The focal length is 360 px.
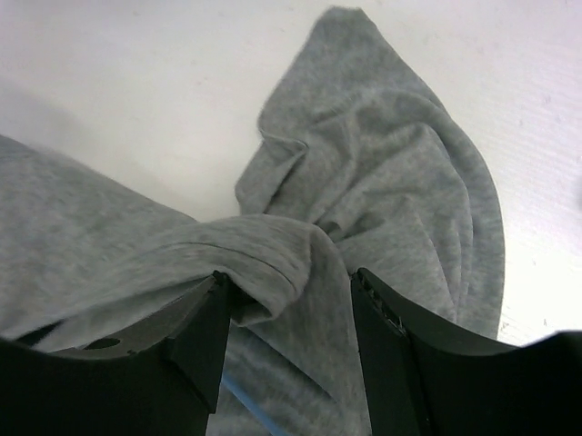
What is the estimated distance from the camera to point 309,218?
208 millimetres

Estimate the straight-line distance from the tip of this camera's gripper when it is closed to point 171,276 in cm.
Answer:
4.8

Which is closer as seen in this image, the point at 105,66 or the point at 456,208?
the point at 456,208

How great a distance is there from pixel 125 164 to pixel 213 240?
176 millimetres

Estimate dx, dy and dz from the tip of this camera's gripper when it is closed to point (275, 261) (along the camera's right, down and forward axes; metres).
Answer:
(-0.003, -0.006, 0.003)

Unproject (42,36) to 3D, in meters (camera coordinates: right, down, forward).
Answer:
(-0.236, -0.178, 0.341)

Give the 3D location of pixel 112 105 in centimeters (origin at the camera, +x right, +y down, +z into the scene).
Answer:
(-15.1, -9.9, 30.4)

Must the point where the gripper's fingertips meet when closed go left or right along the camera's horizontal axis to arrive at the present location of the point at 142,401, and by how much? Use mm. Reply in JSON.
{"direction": "left", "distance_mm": 23}

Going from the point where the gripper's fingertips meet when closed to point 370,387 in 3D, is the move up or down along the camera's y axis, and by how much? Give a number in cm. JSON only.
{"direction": "down", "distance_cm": 3.1}

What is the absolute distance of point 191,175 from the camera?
0.888 feet

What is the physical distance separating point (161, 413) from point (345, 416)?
14.1 centimetres

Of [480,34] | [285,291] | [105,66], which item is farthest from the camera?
[105,66]

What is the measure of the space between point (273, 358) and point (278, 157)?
131 mm

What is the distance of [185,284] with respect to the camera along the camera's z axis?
151 mm

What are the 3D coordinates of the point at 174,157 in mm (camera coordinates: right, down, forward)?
(-89, -50, 278)

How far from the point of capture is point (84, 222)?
0.782 feet

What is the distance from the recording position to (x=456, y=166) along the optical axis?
7.82 inches

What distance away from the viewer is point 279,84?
254mm

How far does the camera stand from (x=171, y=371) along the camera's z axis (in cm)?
7.5

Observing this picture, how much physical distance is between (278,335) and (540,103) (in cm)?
20.6

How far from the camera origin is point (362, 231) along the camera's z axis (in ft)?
0.65

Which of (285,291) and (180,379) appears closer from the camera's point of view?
(180,379)

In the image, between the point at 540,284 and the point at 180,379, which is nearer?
the point at 180,379

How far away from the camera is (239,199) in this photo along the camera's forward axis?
0.25 metres

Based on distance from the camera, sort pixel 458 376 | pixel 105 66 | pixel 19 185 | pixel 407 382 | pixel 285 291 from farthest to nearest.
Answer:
1. pixel 105 66
2. pixel 19 185
3. pixel 285 291
4. pixel 407 382
5. pixel 458 376

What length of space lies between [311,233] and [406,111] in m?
0.10

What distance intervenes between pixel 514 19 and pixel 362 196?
0.15m
